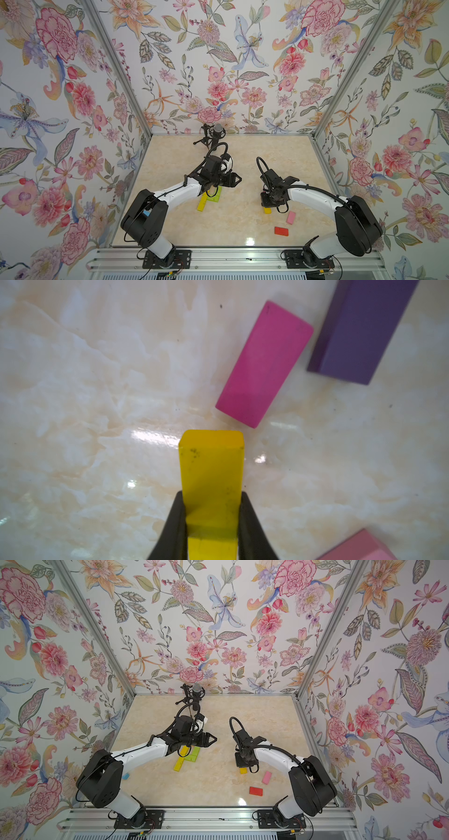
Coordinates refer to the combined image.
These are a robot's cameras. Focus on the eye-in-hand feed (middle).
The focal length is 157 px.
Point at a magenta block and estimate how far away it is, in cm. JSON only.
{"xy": [263, 365], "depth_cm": 8.8}
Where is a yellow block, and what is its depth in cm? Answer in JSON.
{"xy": [210, 464], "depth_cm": 6.8}
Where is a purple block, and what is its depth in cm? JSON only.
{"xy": [359, 330], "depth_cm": 8.0}
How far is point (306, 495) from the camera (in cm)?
12.5
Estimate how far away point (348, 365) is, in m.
0.084
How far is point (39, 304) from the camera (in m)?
0.105
